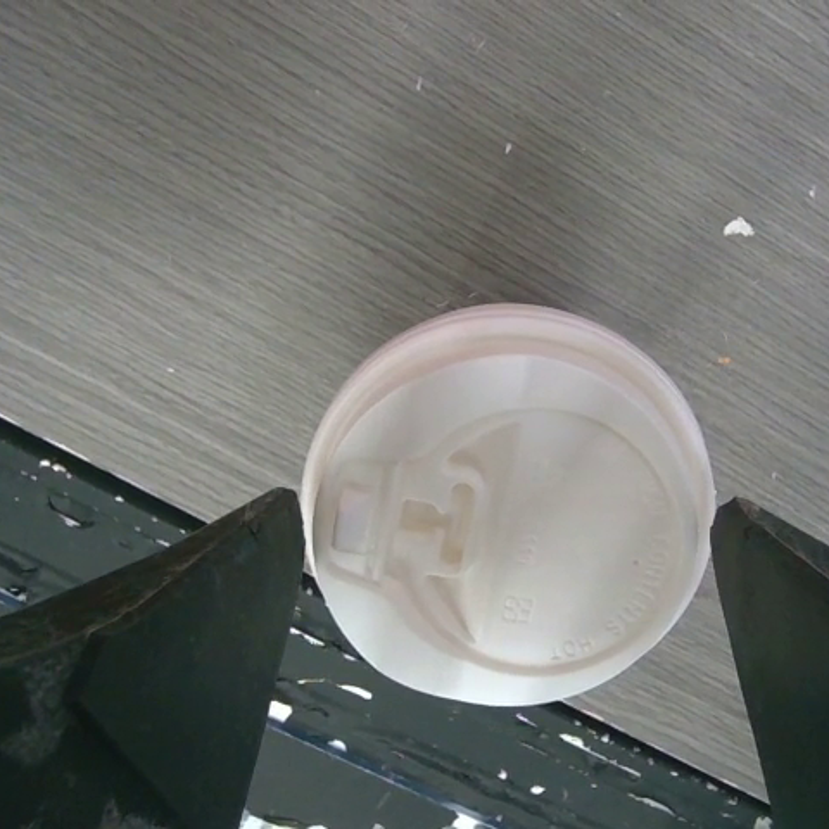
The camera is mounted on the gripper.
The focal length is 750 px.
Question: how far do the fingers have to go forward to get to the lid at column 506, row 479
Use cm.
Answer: 0.6 centimetres

